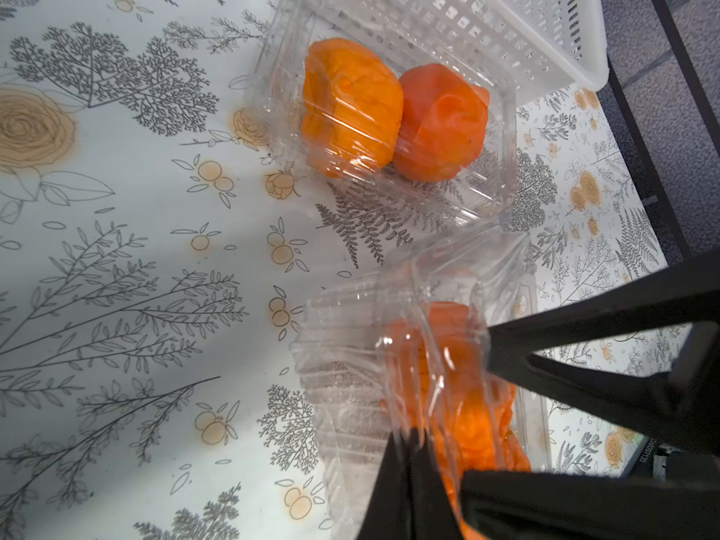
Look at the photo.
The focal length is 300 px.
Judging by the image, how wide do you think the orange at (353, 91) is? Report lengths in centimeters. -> 5.7
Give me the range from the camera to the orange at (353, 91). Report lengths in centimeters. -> 16.9
